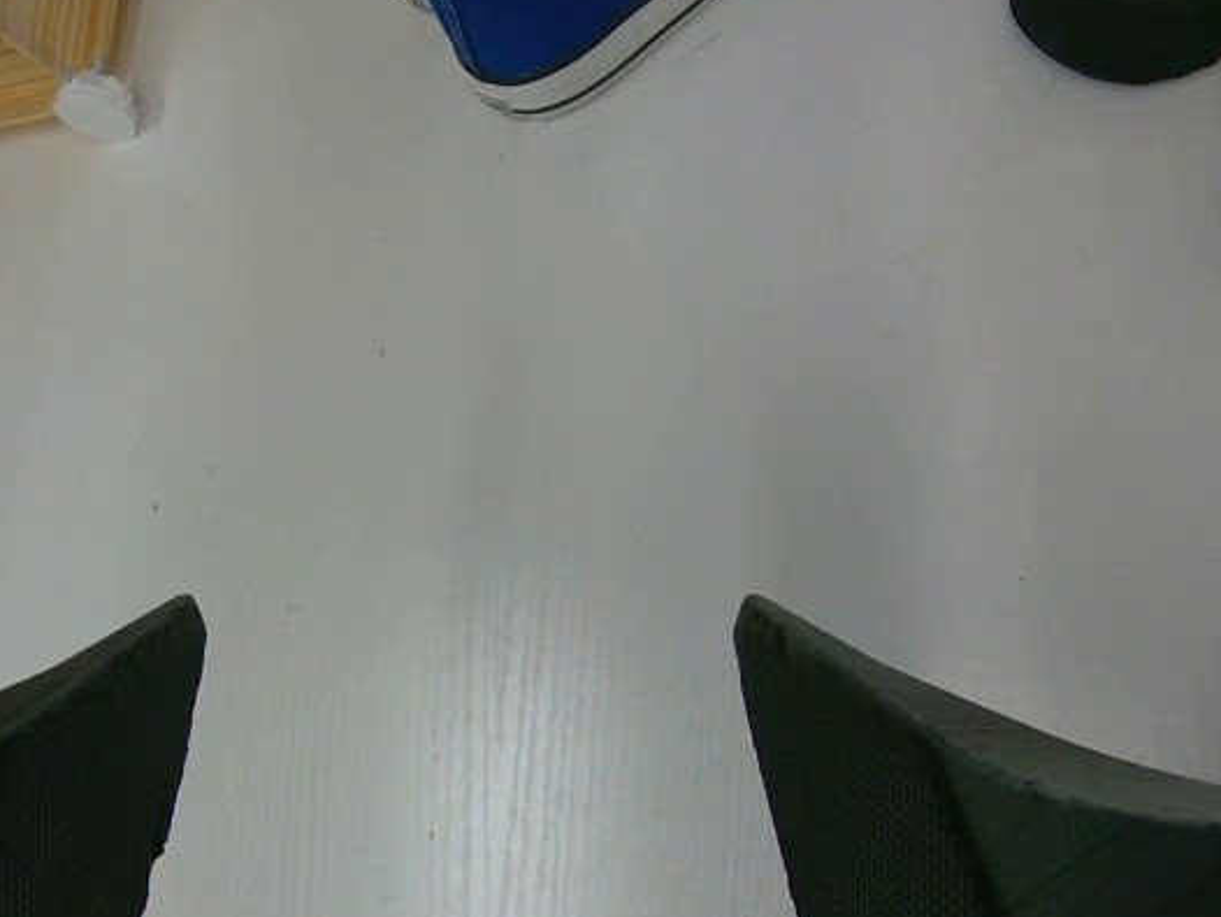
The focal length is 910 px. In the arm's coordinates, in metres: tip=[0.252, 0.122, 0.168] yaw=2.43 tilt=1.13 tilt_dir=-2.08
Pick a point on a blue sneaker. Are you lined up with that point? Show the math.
Blue sneaker: pixel (551, 12)
Going straight down, the gripper lands at: (664, 653)
Gap right in the picture ≈ -0.018 m
Gap up in the picture ≈ 0.212 m
Picture right, in the arm's axes = (cos(yaw), sin(yaw)) = (cos(2.43), sin(2.43)) = (-0.757, 0.653)
Picture up, in the arm's axes = (-sin(yaw), cos(yaw)) = (-0.653, -0.757)
Move = gap right × picture right + gap up × picture up = -0.018 × (-0.757, 0.653) + 0.212 × (-0.653, -0.757) = (-0.125, -0.172) m
New position = tip + move = (0.252, 0.122) + (-0.125, -0.172) = (0.127, -0.050) m
Distance to move = √((-0.125)² + (-0.172)²) = 0.213 m
Lined up (within 0.02 m)? 0.213 ≥ 0.02, so no
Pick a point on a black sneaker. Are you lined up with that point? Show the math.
Black sneaker: pixel (1122, 5)
Going straight down, the gripper lands at: (664, 653)
Gap right in the picture ≈ 0.141 m
Gap up in the picture ≈ 0.168 m
Picture right, in the arm's axes = (cos(yaw), sin(yaw)) = (cos(2.43), sin(2.43)) = (-0.757, 0.653)
Picture up, in the arm's axes = (-sin(yaw), cos(yaw)) = (-0.653, -0.757)
Move = gap right × picture right + gap up × picture up = 0.141 × (-0.757, 0.653) + 0.168 × (-0.653, -0.757) = (-0.216, -0.035) m
New position = tip + move = (0.252, 0.122) + (-0.216, -0.035) = (0.036, 0.087) m
Distance to move = √((-0.216)² + (-0.035)²) = 0.219 m
Lined up (within 0.02 m)? 0.219 ≥ 0.02, so no
